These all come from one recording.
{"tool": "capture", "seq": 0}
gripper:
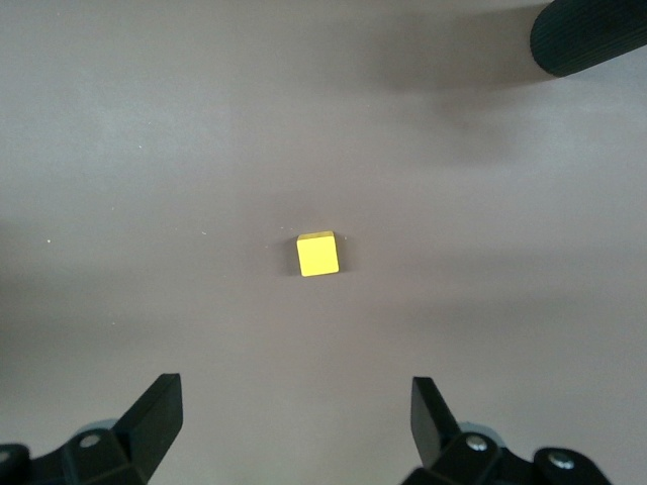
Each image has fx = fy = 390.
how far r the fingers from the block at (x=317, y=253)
0.352 m.
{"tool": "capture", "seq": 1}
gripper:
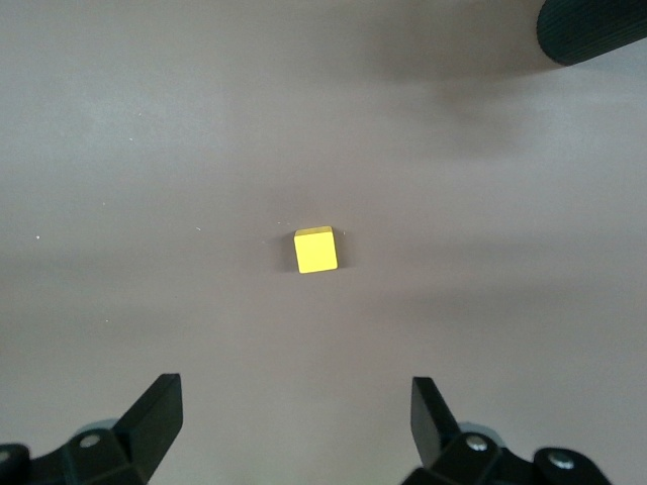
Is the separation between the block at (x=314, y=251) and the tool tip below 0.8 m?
Yes.
